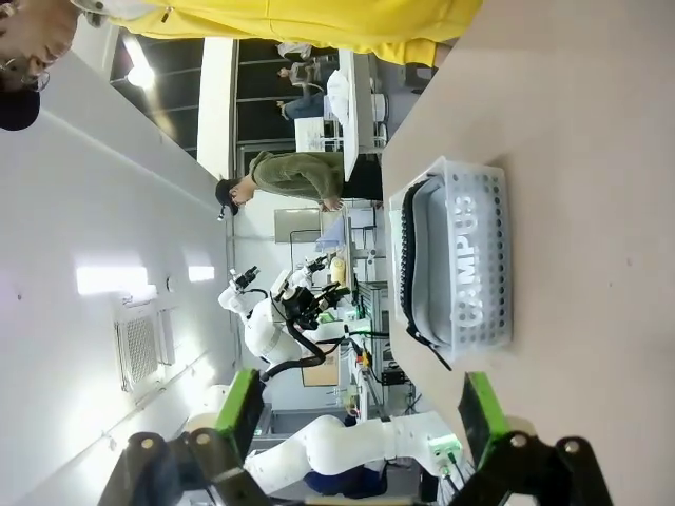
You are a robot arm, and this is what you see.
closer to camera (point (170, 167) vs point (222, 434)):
Point (222, 434).
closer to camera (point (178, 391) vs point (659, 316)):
Point (659, 316).
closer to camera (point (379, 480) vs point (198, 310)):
Point (379, 480).
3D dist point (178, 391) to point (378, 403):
2.07 m.
